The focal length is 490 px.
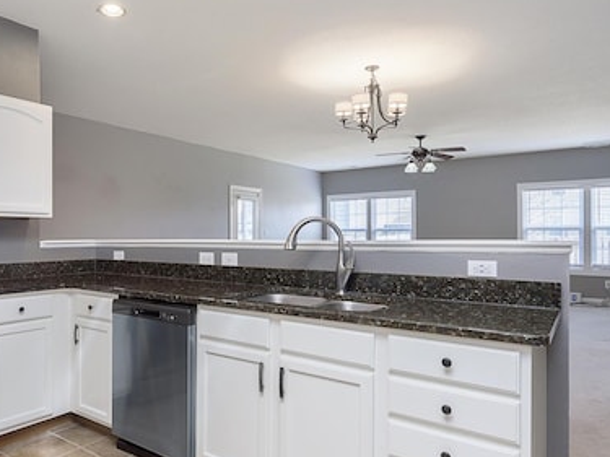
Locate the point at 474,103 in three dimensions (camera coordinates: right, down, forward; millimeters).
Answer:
(1767, -1344, 5504)

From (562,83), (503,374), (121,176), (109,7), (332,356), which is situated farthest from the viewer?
(121,176)

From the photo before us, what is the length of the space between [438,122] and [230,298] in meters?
4.84

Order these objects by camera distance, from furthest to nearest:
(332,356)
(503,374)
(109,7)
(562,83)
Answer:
(562,83)
(109,7)
(332,356)
(503,374)

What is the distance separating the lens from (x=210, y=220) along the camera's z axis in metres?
7.54

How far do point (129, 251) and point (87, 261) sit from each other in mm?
364

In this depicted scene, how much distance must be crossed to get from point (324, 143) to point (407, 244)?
5.32 meters

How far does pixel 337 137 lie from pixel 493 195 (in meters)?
3.64

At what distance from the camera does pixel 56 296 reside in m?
2.75

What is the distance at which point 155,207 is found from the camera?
647 centimetres

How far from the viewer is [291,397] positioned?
2.05 metres

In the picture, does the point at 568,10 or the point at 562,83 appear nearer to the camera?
the point at 568,10

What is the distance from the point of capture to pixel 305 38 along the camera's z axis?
3.47m

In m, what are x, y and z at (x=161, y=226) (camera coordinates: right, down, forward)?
(-2.01, -0.02, 6.57)

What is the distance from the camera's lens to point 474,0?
3.04m

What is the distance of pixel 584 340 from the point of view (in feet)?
19.3

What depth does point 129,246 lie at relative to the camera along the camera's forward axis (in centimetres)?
342

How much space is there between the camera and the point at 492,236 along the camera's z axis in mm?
9289

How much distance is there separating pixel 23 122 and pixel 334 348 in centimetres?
233

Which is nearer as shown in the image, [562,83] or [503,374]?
[503,374]

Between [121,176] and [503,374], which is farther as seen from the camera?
[121,176]

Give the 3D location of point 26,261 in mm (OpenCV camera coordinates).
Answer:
(-1888, 222, 3080)

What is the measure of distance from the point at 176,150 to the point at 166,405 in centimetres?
504
